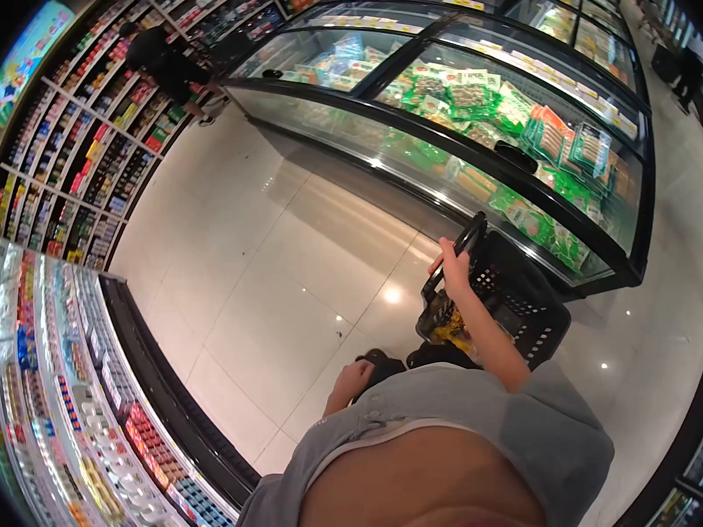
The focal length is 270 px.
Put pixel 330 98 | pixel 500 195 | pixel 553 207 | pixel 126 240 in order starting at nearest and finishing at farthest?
pixel 553 207 < pixel 330 98 < pixel 500 195 < pixel 126 240

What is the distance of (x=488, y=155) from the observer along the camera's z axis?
0.540 meters

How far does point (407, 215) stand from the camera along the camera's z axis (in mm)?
1390

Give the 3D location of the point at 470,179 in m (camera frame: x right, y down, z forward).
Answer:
(0.415, -0.301, 0.852)

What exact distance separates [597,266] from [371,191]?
1142 mm

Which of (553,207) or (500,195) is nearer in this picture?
(553,207)

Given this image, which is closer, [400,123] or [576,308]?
[400,123]

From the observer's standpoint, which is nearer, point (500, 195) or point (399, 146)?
point (500, 195)

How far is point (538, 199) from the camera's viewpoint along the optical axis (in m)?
0.510

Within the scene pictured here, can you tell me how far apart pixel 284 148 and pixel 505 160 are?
136.0 centimetres

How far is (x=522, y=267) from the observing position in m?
0.788

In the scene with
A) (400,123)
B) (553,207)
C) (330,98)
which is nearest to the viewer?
(553,207)

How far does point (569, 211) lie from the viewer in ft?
1.562

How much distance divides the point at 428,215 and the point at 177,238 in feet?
5.674

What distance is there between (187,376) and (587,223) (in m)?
2.177

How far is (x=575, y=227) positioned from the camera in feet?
1.555

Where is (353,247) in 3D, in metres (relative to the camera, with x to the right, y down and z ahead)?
(0.009, -0.083, 1.433)

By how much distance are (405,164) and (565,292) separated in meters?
0.741

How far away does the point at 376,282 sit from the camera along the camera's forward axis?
53.68 inches

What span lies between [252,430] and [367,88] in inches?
68.46

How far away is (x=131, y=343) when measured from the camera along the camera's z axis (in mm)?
1413

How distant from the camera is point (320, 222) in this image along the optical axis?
150.0cm

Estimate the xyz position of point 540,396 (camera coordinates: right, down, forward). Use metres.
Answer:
(0.178, 0.124, 0.185)
